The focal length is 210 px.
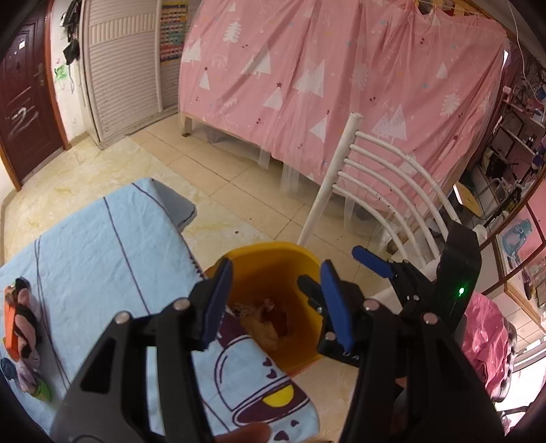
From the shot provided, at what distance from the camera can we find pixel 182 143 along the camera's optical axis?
1.63 metres

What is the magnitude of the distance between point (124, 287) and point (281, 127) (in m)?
1.18

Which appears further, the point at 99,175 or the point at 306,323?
the point at 99,175

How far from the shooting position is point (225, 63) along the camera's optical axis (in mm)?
1107

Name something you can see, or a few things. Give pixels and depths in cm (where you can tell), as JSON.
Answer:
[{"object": "yellow bin", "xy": [273, 259], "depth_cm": 41.1}, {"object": "white slatted chair", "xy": [375, 184]}, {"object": "beige knitted sock ball", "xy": [259, 327], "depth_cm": 45.0}, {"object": "pink curtain", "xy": [341, 85], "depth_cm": 90.2}, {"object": "light-blue cloth", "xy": [96, 252]}]

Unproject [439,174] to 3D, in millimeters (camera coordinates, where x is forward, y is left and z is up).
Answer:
(801, -816, 202)

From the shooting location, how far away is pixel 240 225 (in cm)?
120.8

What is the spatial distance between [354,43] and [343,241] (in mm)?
1150

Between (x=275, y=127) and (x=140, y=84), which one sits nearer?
(x=275, y=127)

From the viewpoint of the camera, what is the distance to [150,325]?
0.216 feet

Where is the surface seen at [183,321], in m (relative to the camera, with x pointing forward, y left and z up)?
(0.067, 0.035, -0.041)

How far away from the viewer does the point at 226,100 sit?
1.26m

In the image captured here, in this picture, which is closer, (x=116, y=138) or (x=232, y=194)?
(x=232, y=194)

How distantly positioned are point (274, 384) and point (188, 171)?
1493mm

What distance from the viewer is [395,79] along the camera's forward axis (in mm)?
793

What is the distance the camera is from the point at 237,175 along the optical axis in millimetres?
1469

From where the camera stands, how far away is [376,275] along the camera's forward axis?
1113 mm

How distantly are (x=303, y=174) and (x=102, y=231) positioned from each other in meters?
1.15
